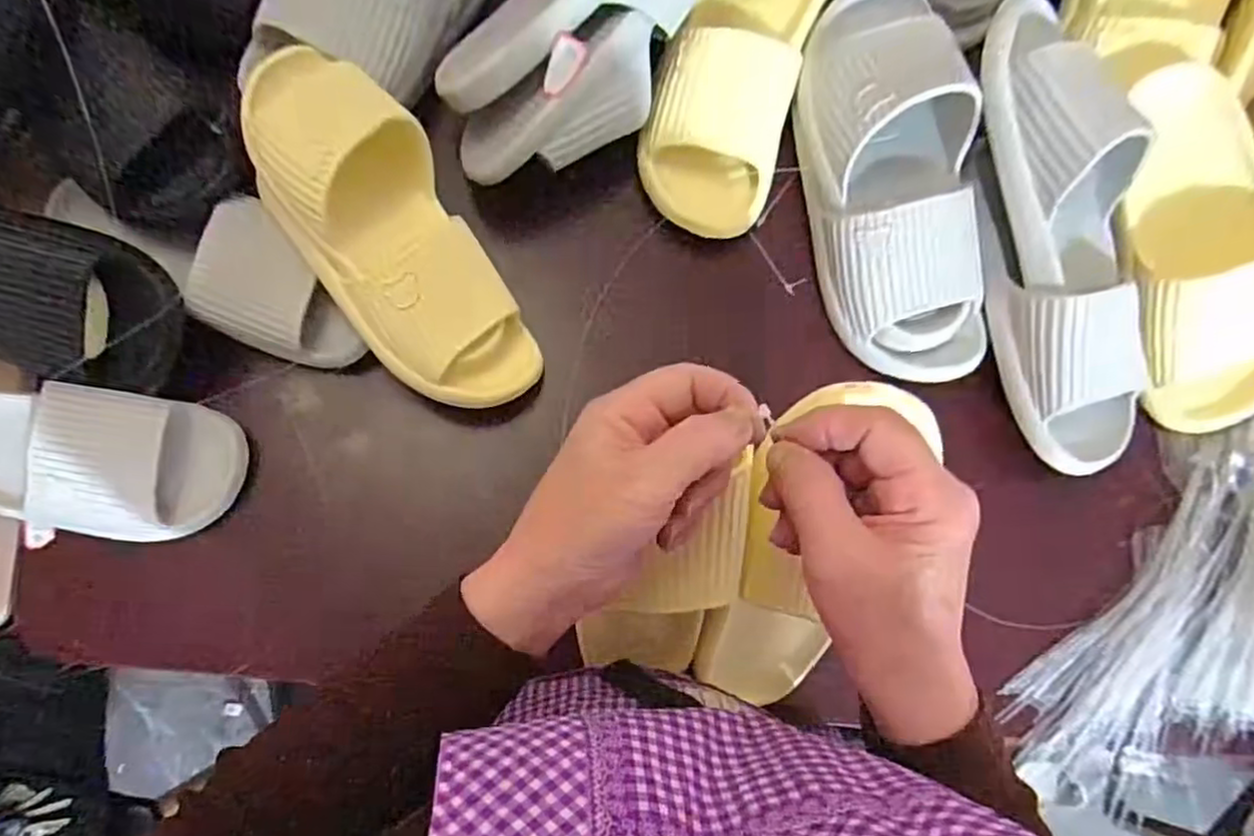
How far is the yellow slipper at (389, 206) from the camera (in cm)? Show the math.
Edge pixels: (263, 58), (514, 400)
Actual size parallel to the image plane ≈ 29.6 cm
Size in pixels = √((514 - 263)² + (400 - 58)²) = 424 px
Focal length ≈ 690 px
Distance from the camera = focal length · actual size / size in pixels = 690 · 29.6 / 424 = 48.2 cm
